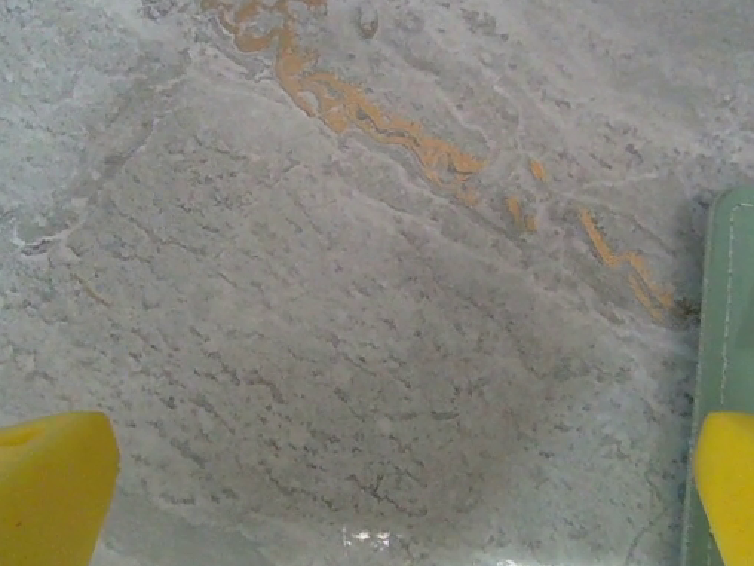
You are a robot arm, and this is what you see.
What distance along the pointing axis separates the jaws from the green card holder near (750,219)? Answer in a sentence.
To be level with the green card holder near (750,219), the gripper must still advance 34 mm.

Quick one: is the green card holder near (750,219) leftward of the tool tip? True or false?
false

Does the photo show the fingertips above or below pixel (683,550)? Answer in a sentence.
The fingertips appear above pixel (683,550) in the photo.

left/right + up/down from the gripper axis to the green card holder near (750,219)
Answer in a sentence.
Aligning the claw with the green card holder near (750,219) in the gripper's frame takes 67 mm right and 25 mm up.

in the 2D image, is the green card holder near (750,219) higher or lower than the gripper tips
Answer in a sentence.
In the 2D image, the green card holder near (750,219) appears higher than the gripper tips.

